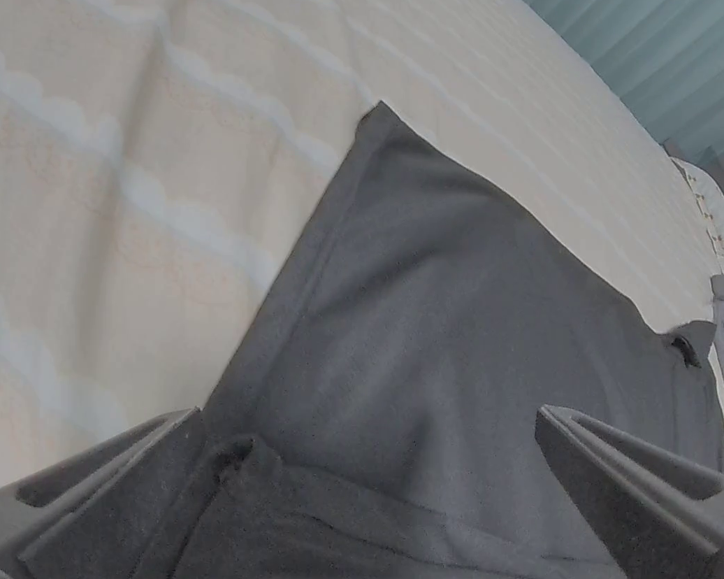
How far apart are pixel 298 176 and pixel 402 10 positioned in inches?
11.32

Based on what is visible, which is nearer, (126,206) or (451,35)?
(126,206)

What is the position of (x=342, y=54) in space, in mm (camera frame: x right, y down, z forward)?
(-14, -166, 226)

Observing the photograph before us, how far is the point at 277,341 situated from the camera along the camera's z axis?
0.439 ft

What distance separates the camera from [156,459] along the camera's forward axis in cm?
7.5

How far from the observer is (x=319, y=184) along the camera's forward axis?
175mm

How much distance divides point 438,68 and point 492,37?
246mm

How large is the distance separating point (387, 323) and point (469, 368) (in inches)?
1.94

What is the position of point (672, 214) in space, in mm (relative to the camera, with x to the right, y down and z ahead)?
(678, -143, 628)

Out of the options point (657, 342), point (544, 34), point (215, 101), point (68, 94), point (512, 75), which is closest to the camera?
point (68, 94)

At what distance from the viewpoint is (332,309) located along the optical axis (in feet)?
0.489

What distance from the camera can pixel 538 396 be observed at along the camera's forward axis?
191 mm

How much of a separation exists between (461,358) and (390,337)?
4.1cm

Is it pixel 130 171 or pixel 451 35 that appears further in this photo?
pixel 451 35

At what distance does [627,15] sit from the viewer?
3.116ft

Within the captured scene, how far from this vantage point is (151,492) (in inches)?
2.83

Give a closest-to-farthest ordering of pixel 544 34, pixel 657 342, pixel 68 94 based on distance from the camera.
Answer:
pixel 68 94 < pixel 657 342 < pixel 544 34

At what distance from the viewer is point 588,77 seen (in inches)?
30.39

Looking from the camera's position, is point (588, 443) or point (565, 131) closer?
point (588, 443)

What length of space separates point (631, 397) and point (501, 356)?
0.532 feet

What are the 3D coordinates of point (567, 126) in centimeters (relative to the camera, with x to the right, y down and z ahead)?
(28.5, -21.8, 42.7)

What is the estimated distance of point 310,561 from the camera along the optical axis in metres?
0.108

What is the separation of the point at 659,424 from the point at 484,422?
0.766 ft
